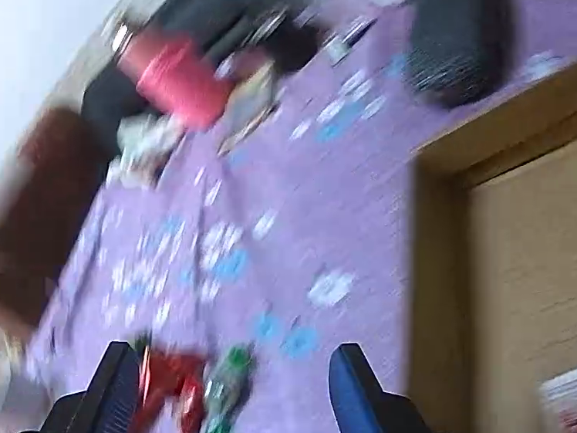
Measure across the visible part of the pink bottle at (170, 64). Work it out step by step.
Actual size ≈ 9.6 cm
Edges: (141, 94), (194, 42)
Size in pixels = √((194 - 141)² + (94 - 42)²) = 74 px
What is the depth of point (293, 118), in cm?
43.3
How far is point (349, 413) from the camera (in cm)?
9.4
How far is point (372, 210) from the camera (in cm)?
27.6
